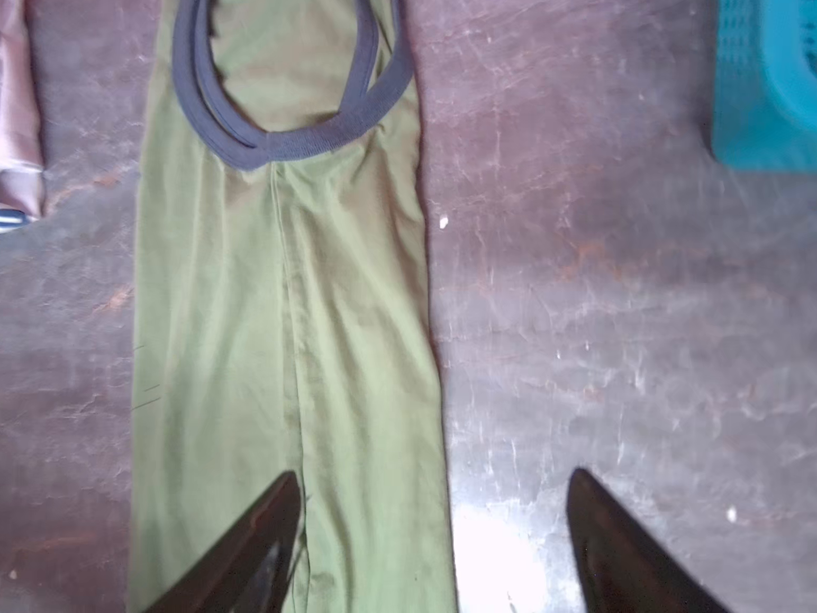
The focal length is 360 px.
The answer for where the green cloth at pixel column 288, row 376 is vertically in the image relative to the grey-trimmed strap at pixel column 246, row 146 is down.
To line up with the gripper, the green cloth at pixel column 288, row 376 must be moved to the right in this image.
As viewed by the camera, the grey-trimmed strap at pixel column 246, row 146 sits, relative to the gripper fingers, on the left.
